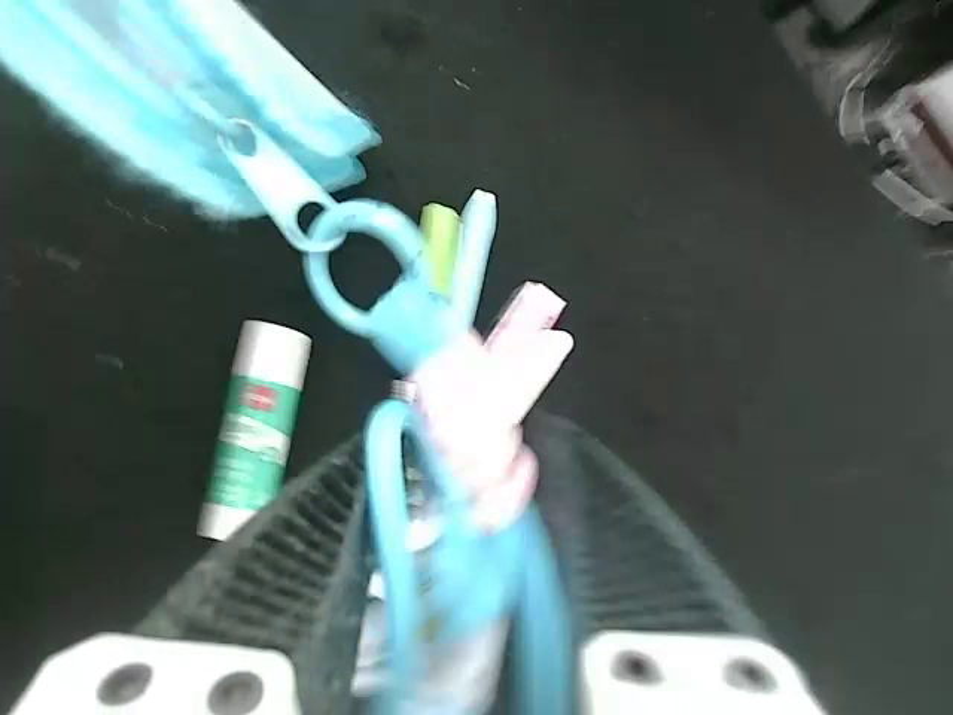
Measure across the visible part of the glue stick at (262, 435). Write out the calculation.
True size ≈ 2.8 cm
Edge pixels: (221, 426), (291, 442)
Apparent size = sqrt((291 - 221)^2 + (442 - 426)^2) = 72 px
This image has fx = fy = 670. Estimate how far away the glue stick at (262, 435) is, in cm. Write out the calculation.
Distance = focal length * true size / apparent size = 670 * 2.8 / 72 = 26.1 cm
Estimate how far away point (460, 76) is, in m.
0.327
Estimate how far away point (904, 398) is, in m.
0.381
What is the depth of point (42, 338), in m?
0.251
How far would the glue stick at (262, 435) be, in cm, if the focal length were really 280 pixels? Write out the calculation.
Distance = focal length * true size / apparent size = 280 * 2.8 / 72 = 10.9 cm
